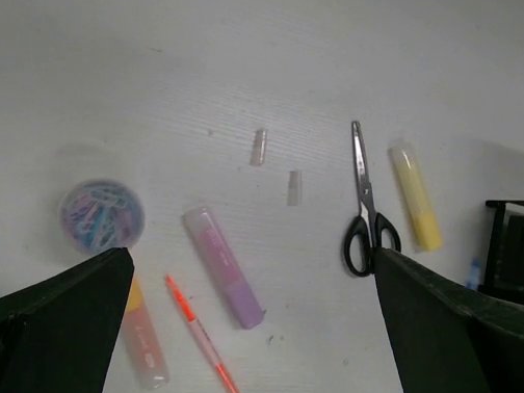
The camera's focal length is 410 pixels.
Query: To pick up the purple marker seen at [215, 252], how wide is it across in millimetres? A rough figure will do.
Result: 24 millimeters
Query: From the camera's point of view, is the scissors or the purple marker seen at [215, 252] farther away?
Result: The scissors
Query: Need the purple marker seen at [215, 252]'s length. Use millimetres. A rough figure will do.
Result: 117 millimeters
